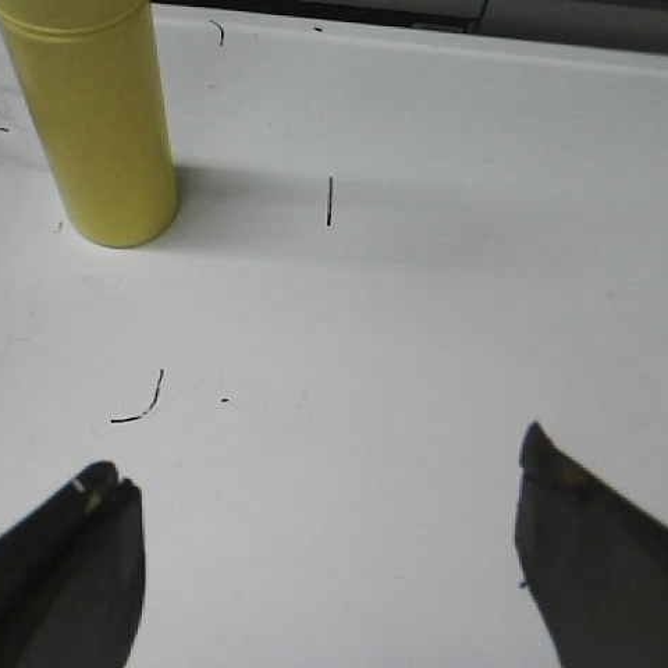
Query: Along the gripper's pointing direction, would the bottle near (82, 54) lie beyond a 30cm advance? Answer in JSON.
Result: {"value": false}
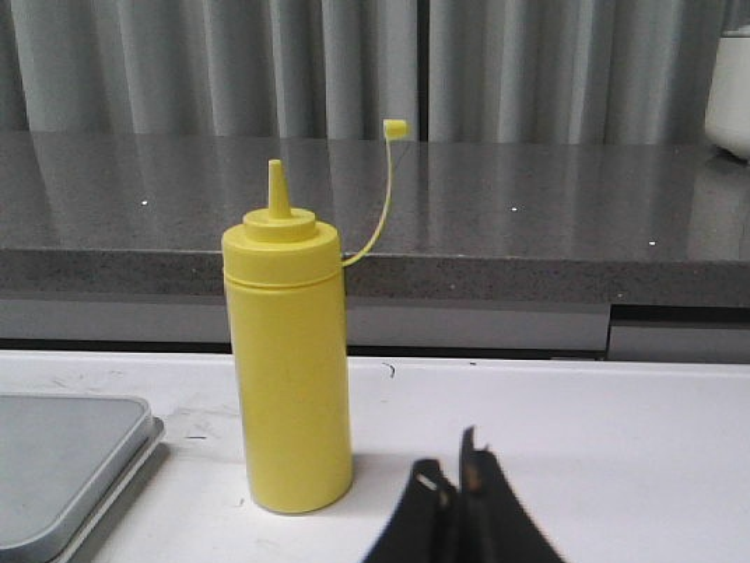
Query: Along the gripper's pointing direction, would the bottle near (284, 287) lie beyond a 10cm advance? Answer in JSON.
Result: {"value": true}
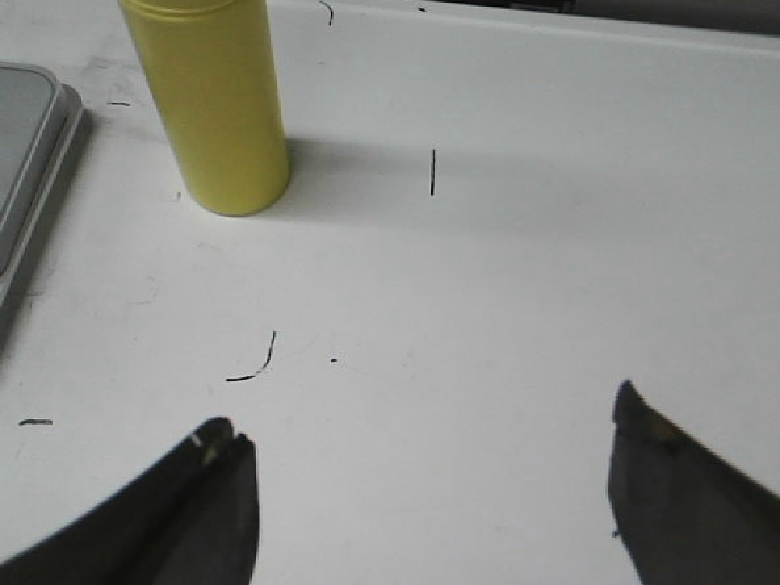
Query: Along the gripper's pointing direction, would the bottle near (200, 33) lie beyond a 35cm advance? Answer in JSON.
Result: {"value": false}
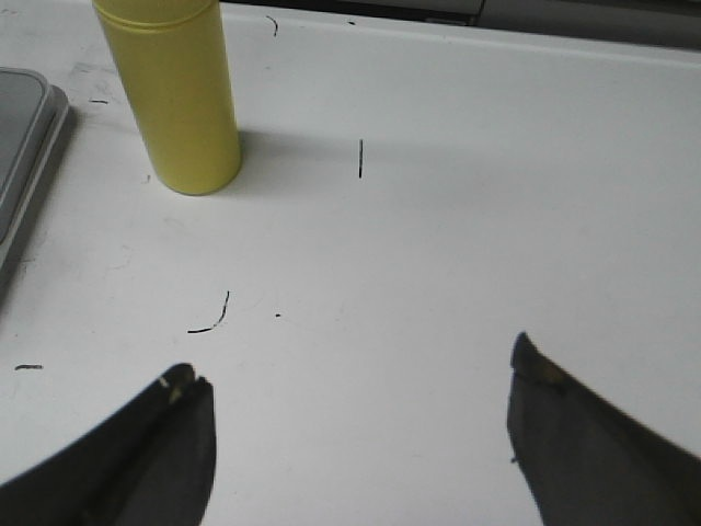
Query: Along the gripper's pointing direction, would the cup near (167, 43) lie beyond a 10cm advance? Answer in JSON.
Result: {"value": true}
